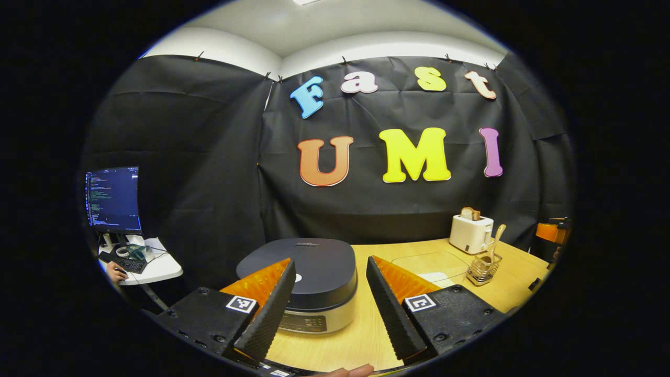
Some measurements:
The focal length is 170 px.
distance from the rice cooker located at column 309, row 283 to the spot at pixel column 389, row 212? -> approximately 627 millimeters
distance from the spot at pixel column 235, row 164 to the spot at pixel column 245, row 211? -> approximately 321 millimeters
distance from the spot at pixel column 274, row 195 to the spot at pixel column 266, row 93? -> approximately 869 millimeters
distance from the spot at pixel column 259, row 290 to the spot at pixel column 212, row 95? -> approximately 1117 millimeters
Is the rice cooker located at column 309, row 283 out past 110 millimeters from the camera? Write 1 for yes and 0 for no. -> 1
